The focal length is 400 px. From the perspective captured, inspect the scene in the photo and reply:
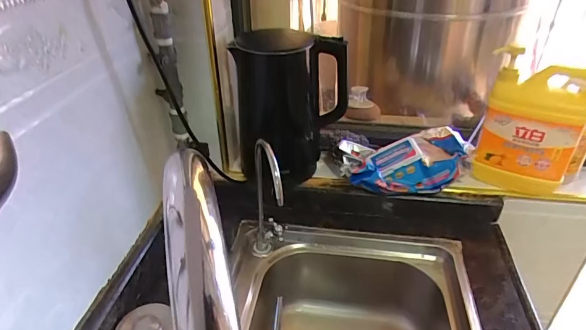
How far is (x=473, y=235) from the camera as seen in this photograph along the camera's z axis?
0.77 m

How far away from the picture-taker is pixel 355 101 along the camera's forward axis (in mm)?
1041

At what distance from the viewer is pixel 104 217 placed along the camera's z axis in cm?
55.5

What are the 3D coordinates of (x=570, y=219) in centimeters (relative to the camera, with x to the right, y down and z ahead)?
(53.9, 10.6, 78.0)

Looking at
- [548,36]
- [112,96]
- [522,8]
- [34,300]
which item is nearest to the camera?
[34,300]

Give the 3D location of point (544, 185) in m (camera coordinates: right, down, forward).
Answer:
(0.452, 0.036, 0.719)

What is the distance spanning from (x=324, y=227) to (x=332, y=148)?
6.52 inches

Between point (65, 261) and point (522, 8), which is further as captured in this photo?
point (522, 8)

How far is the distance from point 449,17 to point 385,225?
1.892 feet

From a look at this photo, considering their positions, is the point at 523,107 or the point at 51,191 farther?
the point at 523,107

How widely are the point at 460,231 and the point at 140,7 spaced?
686 millimetres

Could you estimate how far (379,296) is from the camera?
2.477 feet

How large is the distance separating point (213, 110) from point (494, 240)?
22.42 inches

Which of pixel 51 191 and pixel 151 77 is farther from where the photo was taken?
pixel 151 77

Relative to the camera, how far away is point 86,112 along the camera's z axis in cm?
49.4

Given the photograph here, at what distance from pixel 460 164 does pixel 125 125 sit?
57.8 cm

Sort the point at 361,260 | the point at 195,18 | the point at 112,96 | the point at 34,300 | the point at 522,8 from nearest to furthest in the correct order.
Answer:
the point at 34,300, the point at 112,96, the point at 195,18, the point at 361,260, the point at 522,8

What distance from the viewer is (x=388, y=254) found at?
2.392ft

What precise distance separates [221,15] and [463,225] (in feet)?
2.00

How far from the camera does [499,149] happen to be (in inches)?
28.35

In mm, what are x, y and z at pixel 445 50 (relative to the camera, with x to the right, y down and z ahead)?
(433, -326, 1139)

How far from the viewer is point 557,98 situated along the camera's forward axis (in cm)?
66.2

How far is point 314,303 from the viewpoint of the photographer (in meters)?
0.78
